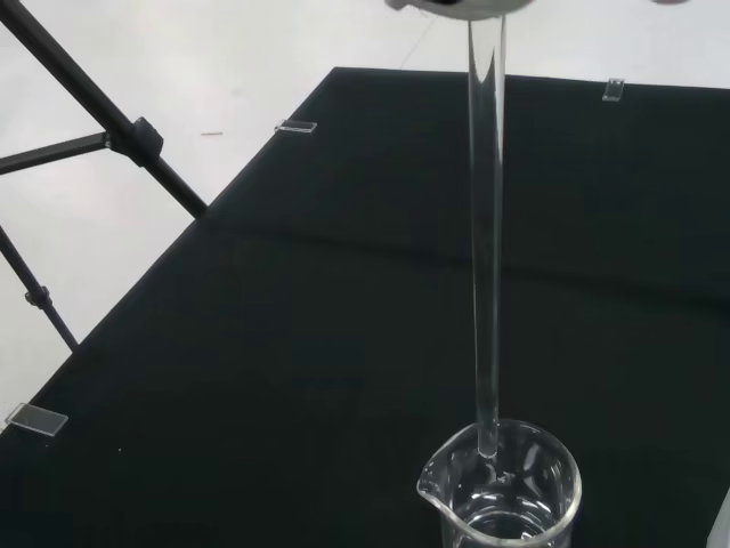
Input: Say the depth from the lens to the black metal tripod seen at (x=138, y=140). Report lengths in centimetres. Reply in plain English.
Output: Seen from the camera, the black metal tripod seen at (x=138, y=140) lies at a depth of 66.4 centimetres.
